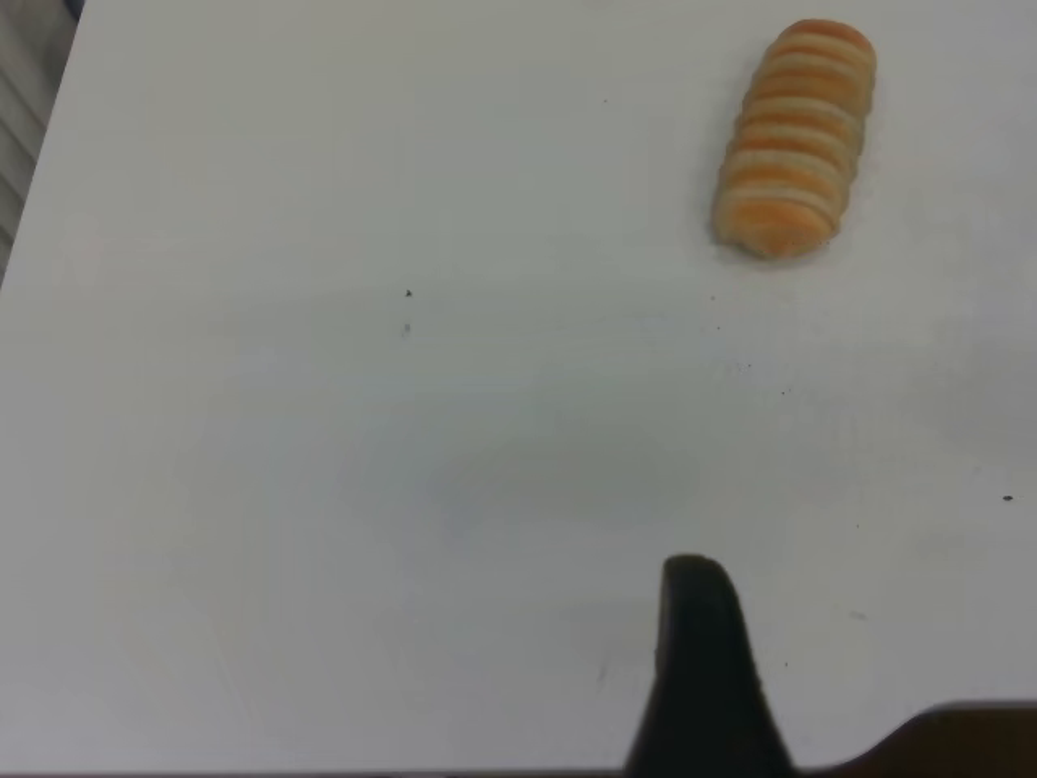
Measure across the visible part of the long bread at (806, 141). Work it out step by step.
Physical size ≈ 6.6 cm
Edge pixels: (735, 123), (860, 156)
Size in pixels = sqrt((860 - 735)^2 + (156 - 123)^2) = 129 px
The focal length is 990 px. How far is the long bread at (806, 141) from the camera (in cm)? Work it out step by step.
Distance from the camera = focal length * physical size / size in pixels = 990 * 6.6 / 129 = 50.7 cm
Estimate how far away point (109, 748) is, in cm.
41.8
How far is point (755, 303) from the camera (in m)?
0.50
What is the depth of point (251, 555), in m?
0.45
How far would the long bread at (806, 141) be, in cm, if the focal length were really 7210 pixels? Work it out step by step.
Distance from the camera = focal length * physical size / size in pixels = 7210 * 6.6 / 129 = 368.9 cm
